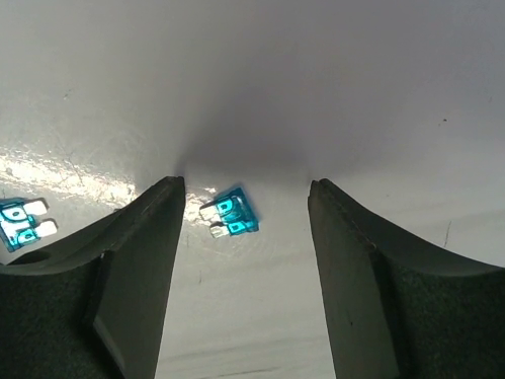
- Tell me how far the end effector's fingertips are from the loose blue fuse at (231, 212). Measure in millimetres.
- 13 mm.
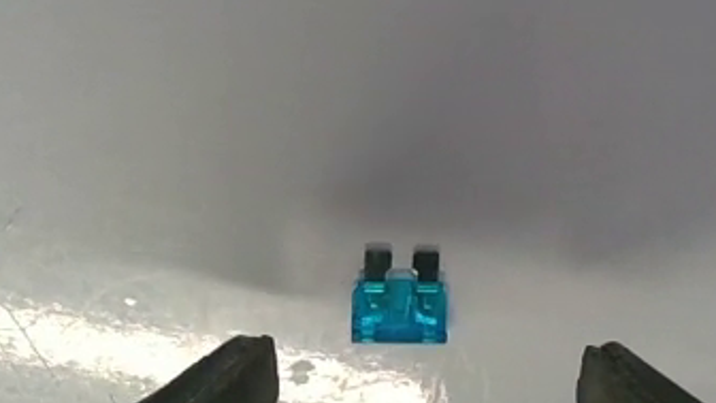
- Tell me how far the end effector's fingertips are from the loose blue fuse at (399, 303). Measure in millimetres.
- 13 mm.
